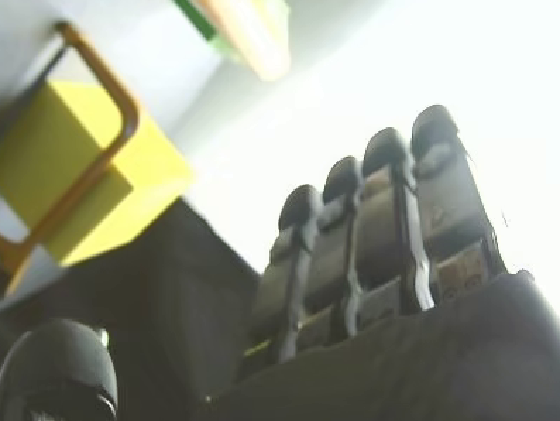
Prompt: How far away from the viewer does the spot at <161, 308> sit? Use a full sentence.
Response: The distance from the camera to the spot at <161, 308> comes out to 0.792 meters.

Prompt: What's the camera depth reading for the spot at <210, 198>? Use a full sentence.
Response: The spot at <210, 198> has a depth from the camera of 0.754 meters.

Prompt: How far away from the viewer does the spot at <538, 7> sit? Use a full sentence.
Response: From where the picture was taken, the spot at <538, 7> is about 0.489 meters away.

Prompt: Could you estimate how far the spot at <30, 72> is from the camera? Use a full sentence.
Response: The spot at <30, 72> appears at a camera distance of 0.352 meters.

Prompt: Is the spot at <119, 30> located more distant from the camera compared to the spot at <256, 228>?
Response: no

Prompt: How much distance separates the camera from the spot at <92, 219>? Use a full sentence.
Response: The distance from the camera to the spot at <92, 219> comes out to 0.377 meters.

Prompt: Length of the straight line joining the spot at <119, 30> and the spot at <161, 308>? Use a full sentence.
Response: The 3D distance between the spot at <119, 30> and the spot at <161, 308> comes to 0.514 meters.

